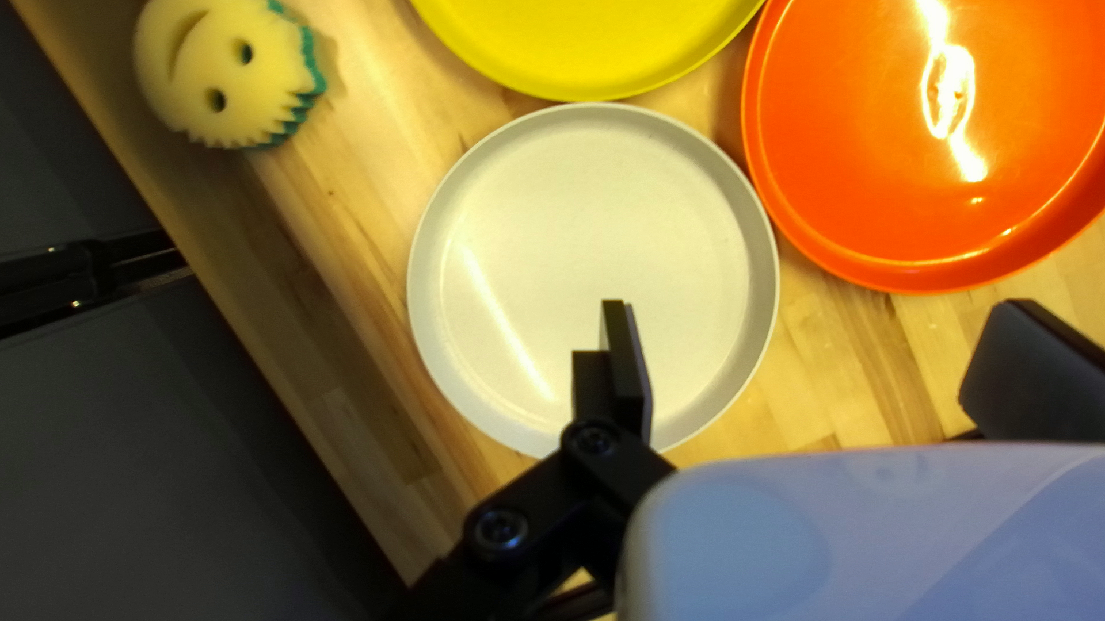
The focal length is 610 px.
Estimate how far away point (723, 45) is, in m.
0.363
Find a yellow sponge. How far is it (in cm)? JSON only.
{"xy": [220, 75], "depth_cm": 37.4}
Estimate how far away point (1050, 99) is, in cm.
38.1
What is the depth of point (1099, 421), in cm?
11.4
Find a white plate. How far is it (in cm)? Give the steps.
Pixel: (575, 253)
Edges: (406, 289), (778, 268)
Size in pixels = √((778 − 406)² + (289 − 268)²) = 373 px
True size ≈ 25.2 cm
Distance from the camera = focal length × true size ÷ size in pixels = 610 × 25.2 ÷ 373 = 41.2 cm
